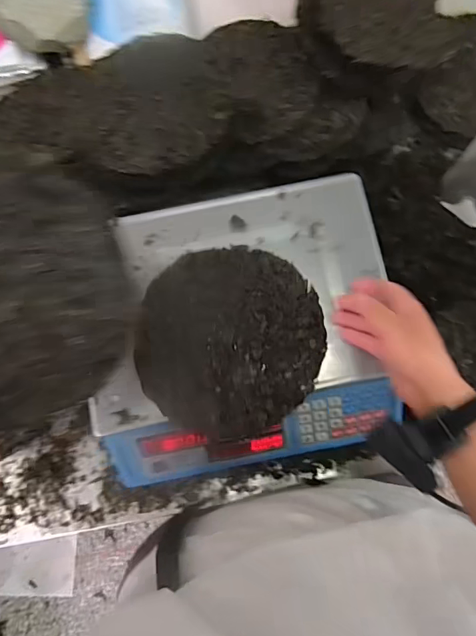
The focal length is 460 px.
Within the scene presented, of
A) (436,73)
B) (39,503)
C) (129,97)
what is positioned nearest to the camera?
(129,97)

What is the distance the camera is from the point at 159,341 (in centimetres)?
47.6

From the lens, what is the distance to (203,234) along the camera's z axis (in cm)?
50.8

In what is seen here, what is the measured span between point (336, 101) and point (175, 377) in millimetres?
463

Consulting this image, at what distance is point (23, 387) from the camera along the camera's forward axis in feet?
1.100

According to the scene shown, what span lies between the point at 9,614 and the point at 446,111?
60.07 inches

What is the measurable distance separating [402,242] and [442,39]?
0.916 ft

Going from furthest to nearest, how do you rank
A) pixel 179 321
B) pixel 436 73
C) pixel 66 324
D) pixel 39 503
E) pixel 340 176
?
1. pixel 436 73
2. pixel 39 503
3. pixel 340 176
4. pixel 179 321
5. pixel 66 324

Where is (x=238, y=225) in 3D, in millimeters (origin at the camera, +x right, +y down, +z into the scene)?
(1, -102, 508)

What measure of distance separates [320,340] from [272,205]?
0.531 feet

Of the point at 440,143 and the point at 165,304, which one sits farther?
the point at 440,143

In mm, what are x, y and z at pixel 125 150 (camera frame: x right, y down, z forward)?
(-136, -203, 564)

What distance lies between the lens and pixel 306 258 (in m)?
0.509

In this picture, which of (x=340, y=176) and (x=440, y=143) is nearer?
(x=340, y=176)

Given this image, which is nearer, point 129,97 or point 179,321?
point 179,321

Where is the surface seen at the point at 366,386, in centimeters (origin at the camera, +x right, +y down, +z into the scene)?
(14.4, 7.6, 51.2)

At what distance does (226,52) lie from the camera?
65.9cm

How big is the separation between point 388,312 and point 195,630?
0.945ft

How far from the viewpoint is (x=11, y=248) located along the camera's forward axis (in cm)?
32.3

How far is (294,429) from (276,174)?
36.5 cm

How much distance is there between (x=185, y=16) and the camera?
0.719 meters

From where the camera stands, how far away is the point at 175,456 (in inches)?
21.51

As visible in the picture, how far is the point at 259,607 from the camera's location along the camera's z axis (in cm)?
26.8
